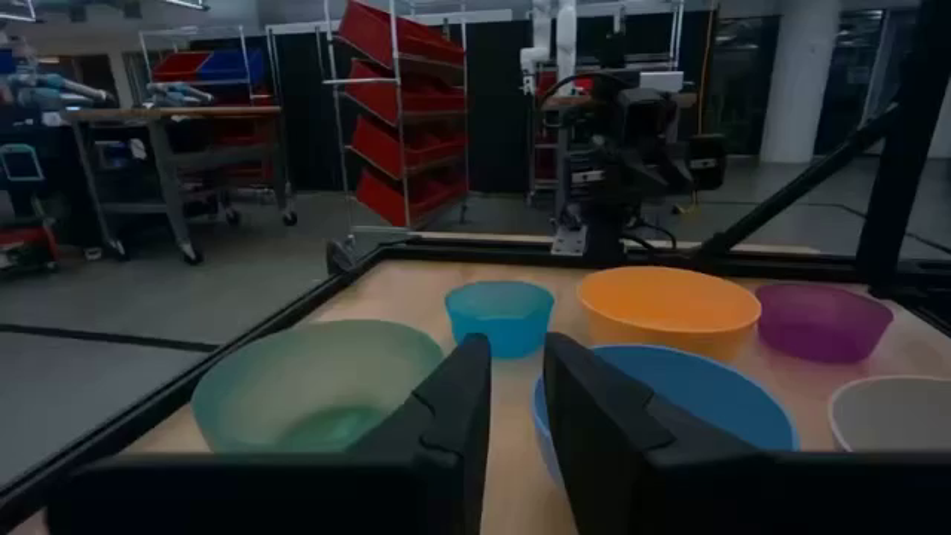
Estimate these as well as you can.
**How wide does the hand have to open to take the blue bowl located at (510, 303) in centimeters? A rough figure will do. Format: JSON**
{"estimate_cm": 10}

**Could you estimate how far the yellow bowl located at (681, 309) is from the camera in centimeters? A rough figure will do. Format: JSON**
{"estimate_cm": 54}

**Give me the depth of the blue bowl located at (510, 303). In centimeters, please. A rough figure will do. Format: JSON**
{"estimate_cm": 57}

